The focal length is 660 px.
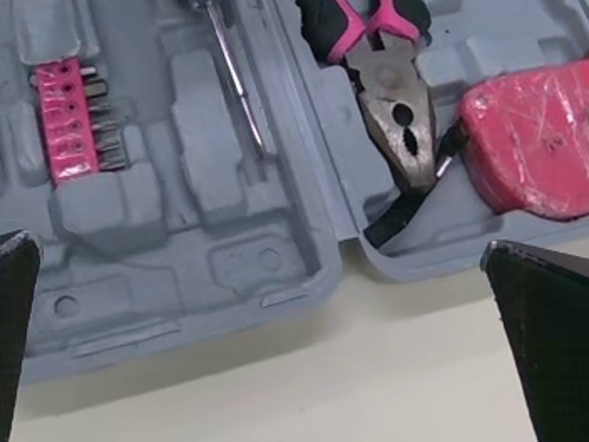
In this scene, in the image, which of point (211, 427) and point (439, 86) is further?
point (439, 86)

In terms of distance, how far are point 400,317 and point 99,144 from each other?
117 millimetres

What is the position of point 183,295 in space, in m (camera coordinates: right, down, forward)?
(-0.037, 0.025, 0.214)

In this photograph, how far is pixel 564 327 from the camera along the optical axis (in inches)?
3.34

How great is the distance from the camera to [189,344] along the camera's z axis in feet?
0.665

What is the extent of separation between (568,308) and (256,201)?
0.148 meters

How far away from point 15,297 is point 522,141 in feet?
0.633

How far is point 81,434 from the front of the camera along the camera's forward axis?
0.647 feet

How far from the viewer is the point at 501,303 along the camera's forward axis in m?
0.103

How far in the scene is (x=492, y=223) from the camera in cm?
23.7

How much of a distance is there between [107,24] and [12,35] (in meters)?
0.035

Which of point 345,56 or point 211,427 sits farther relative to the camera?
point 345,56

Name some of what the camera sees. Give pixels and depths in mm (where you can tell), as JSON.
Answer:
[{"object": "clear screwdriver", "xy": [226, 56]}, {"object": "pink tape measure", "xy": [551, 138], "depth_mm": 237}, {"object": "grey tool case", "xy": [184, 256], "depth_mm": 218}]

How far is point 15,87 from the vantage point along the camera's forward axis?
8.85 inches

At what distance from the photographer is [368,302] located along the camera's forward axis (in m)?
0.224

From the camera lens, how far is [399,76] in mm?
242

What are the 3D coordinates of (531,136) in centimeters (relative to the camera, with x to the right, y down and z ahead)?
(8.1, -2.9, 23.7)
